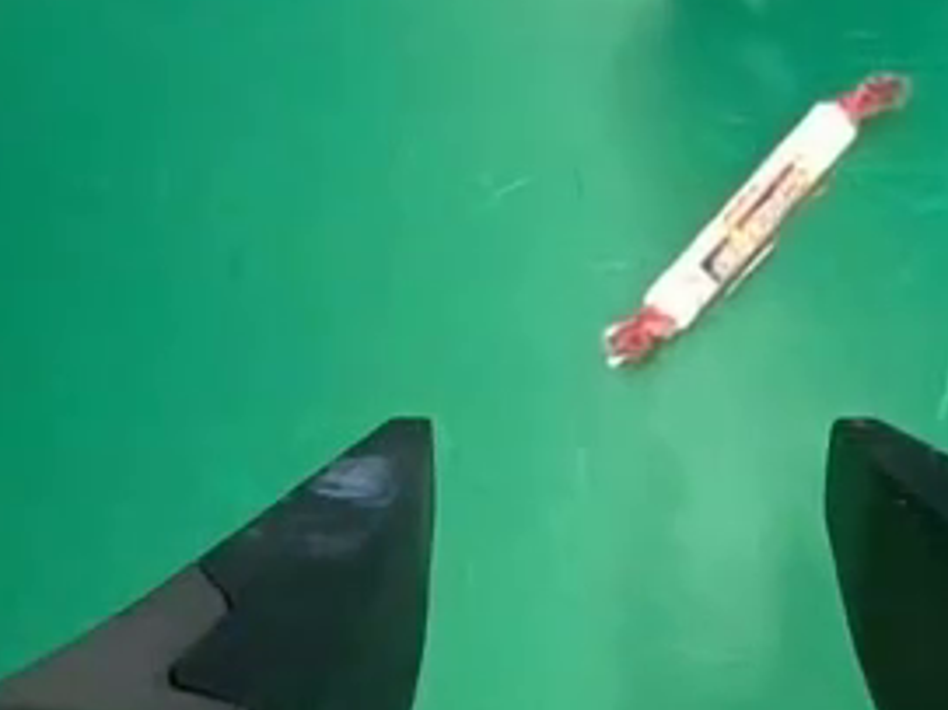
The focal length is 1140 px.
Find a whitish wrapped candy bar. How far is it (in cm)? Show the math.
Pixel: (750, 222)
Opposite edges: (620, 365), (884, 75)
Size in the image = sqrt((884 - 620)^2 + (365 - 75)^2) = 392 px
Actual size: about 9.4 cm
Distance from the camera = focal length * actual size / size in the image = 1140 * 9.4 / 392 = 27.3 cm
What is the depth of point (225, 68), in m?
0.335
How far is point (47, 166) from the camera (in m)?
0.345
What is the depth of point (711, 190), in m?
0.280
